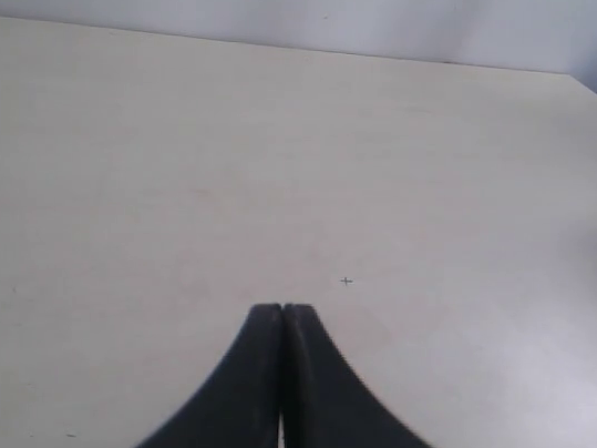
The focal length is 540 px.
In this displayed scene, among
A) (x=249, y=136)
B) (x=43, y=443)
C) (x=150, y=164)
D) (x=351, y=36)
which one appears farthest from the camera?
(x=351, y=36)

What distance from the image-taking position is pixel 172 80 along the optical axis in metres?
0.554

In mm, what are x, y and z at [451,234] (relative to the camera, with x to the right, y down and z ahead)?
(138, 9, 499)

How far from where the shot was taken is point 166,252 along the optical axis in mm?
374

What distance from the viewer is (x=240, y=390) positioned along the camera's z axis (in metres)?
0.082

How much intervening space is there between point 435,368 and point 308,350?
0.302 metres

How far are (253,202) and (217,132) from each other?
0.101 metres

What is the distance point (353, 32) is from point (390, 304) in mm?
470

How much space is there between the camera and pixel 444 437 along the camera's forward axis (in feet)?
1.102

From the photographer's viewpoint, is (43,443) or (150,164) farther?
(150,164)

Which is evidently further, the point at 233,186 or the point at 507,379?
the point at 233,186

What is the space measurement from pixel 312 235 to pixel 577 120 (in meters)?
0.589

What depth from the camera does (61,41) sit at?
54.4cm

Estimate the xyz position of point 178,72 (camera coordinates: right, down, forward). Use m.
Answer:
(-0.127, -0.161, 0.570)

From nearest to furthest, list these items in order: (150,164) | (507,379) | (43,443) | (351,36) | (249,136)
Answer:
(43,443) < (507,379) < (150,164) < (249,136) < (351,36)

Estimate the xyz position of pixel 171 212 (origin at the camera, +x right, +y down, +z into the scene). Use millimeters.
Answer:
(-95, -9, 405)

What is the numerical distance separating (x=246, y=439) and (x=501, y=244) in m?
0.482

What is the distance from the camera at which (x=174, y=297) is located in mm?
347

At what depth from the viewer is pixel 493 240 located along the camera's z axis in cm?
51.2

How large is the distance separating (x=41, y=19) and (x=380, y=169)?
0.390 m

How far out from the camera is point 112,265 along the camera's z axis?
0.351m

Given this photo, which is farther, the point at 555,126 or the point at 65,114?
the point at 555,126

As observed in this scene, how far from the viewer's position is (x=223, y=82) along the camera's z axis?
58.3 centimetres
